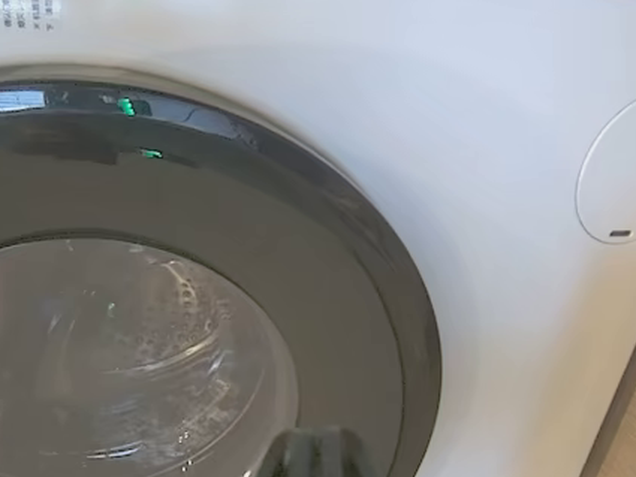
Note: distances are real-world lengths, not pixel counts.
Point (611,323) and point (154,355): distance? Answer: ~37.2 cm.
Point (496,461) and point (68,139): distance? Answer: ~46.1 cm.
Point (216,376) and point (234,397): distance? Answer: ~2.4 cm.
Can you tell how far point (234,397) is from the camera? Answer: ~56.4 cm.
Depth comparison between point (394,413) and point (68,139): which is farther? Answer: Point (394,413).
